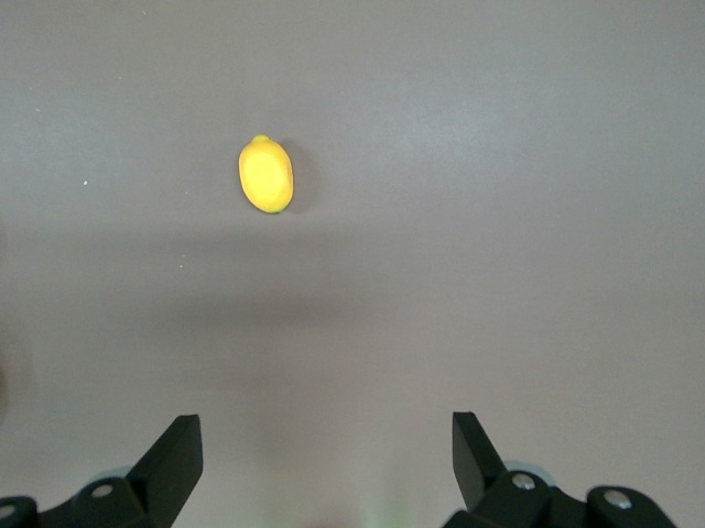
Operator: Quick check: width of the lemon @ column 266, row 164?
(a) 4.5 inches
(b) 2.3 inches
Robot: b
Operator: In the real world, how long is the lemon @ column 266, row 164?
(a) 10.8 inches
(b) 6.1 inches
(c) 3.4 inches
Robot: c
